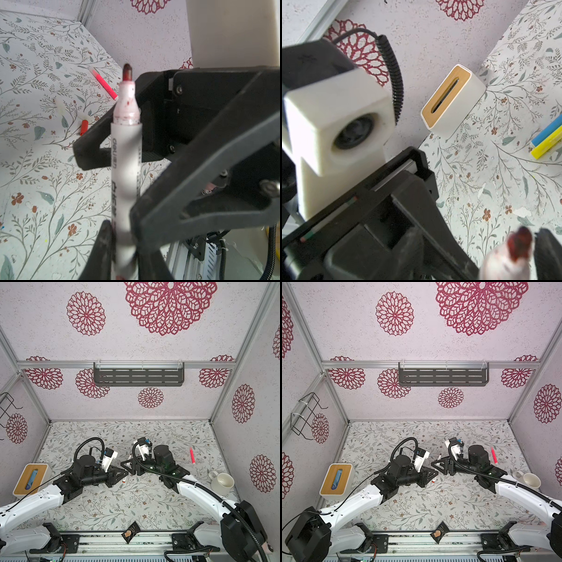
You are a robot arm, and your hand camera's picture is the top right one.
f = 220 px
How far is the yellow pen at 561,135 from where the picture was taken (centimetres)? It's roughly 30.3 cm from the lens.
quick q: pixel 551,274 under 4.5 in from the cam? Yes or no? Yes
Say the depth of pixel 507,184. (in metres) Around 0.366 m.
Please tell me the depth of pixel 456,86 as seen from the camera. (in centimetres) Somewhere near 55.2 cm.
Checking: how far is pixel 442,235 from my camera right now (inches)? 4.9 in or so.
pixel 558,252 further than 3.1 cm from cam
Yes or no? Yes
